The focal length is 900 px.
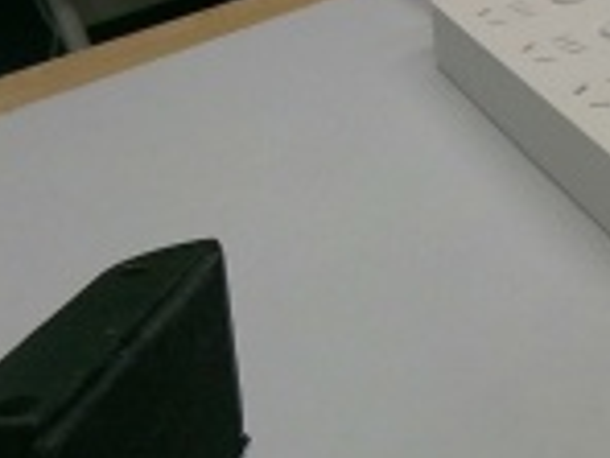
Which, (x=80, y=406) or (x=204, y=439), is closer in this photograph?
(x=80, y=406)

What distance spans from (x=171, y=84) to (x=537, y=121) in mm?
209

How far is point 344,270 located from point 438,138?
0.296ft

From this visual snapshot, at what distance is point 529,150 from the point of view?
340 mm

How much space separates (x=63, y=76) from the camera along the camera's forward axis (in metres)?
0.54

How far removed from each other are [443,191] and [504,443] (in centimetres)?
13.0

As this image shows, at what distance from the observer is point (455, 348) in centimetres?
26.6

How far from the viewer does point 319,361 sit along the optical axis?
276 millimetres

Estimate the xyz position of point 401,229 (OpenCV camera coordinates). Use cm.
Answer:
(3.5, 0.0, 32.5)

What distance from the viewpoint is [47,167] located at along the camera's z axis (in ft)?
1.38

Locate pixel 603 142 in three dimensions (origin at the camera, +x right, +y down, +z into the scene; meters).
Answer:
(0.097, -0.029, 0.284)

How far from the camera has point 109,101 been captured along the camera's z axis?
18.42 inches

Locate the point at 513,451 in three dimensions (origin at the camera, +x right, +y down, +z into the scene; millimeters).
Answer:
(54, 58, 227)

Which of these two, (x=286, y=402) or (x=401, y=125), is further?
(x=401, y=125)

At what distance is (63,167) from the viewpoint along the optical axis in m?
0.42

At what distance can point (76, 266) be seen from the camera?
1.154ft

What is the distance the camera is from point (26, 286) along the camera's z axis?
1.138 feet

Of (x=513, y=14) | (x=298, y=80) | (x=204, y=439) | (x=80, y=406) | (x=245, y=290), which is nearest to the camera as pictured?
(x=80, y=406)

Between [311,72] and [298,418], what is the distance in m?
0.23

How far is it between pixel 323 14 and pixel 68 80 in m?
0.14

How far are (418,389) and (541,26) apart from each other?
0.18m

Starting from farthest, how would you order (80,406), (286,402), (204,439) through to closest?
(286,402) → (204,439) → (80,406)

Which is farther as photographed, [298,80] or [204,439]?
[298,80]
